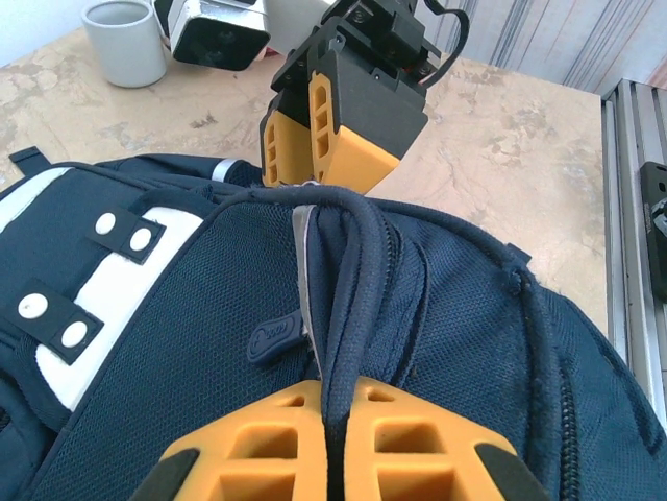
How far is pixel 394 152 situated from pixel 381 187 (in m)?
0.22

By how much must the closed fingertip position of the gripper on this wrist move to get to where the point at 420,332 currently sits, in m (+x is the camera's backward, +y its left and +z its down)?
(-0.013, -0.023, -0.012)

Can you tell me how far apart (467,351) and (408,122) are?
127mm

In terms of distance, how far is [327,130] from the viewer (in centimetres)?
18.6

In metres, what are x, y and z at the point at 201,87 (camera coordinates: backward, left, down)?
(-0.494, 0.156, -0.196)

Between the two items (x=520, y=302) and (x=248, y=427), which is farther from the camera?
(x=520, y=302)

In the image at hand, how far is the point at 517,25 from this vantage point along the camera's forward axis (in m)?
0.60

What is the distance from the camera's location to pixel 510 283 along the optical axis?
0.381 ft

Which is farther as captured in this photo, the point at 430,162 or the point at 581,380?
the point at 430,162

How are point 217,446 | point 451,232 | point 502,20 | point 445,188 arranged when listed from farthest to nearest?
1. point 502,20
2. point 445,188
3. point 451,232
4. point 217,446

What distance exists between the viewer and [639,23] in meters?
0.55

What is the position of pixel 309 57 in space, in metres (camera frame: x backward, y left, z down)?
(-0.203, 0.010, -0.095)

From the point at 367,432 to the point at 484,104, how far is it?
53.8 cm

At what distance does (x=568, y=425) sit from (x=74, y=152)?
0.46m

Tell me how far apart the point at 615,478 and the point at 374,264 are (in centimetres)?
8.1

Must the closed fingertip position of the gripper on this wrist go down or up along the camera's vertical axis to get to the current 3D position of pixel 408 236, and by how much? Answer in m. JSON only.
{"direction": "up", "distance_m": 0.038}

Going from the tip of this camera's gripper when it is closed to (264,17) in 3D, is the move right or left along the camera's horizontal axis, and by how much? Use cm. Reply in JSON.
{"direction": "left", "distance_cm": 3.3}

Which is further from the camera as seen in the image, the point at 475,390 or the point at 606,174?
the point at 606,174

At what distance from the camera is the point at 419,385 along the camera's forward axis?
0.337 ft

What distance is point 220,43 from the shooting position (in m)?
0.21

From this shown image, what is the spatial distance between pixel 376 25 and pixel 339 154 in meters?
0.07

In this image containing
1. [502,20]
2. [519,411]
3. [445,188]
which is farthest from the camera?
[502,20]

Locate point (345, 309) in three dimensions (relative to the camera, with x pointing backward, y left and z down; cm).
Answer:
(-8.7, -0.3, 1.3)

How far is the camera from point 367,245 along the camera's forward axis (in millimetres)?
92

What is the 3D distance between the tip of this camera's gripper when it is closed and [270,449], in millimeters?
24

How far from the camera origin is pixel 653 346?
32.3cm

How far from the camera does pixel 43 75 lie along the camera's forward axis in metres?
0.48
